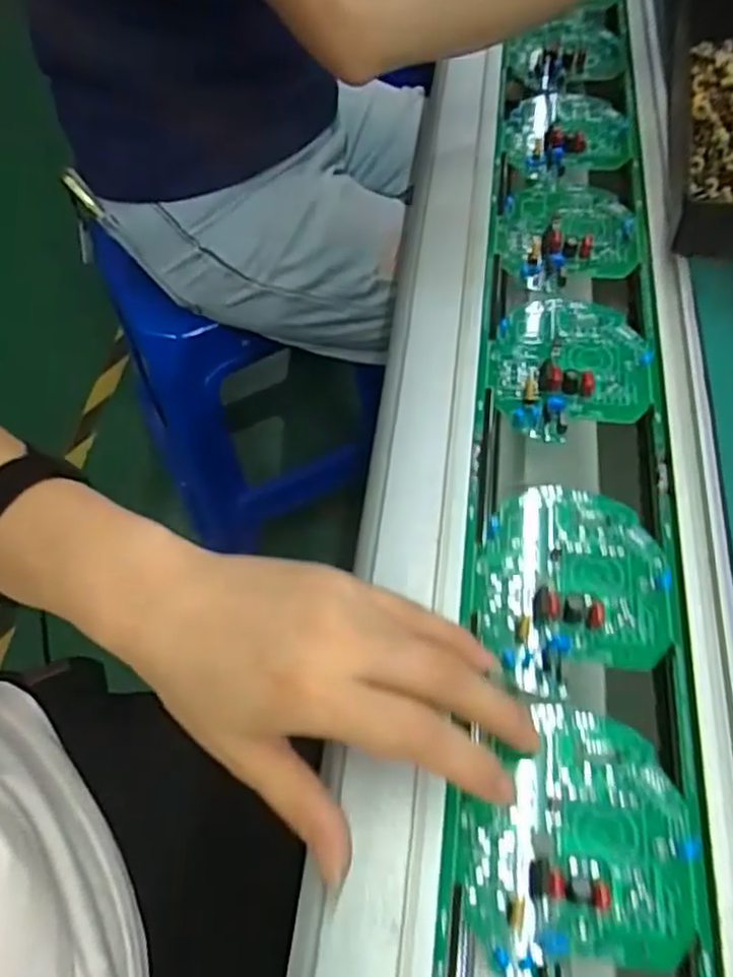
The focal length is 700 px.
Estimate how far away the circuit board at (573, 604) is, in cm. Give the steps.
Opposite edges: (559, 485), (559, 697)
Real size ≈ 9.5 cm
Size in the image = 697 - 485 = 212 px
Distance = focal length * real size / size in the image = 700 * 9.5 / 212 = 31.4 cm
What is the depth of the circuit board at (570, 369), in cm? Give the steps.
Opposite edges: (488, 369), (652, 369)
Real size ≈ 8.8 cm
Size in the image = 652 - 488 = 164 px
Distance = focal length * real size / size in the image = 700 * 8.8 / 164 = 37.6 cm
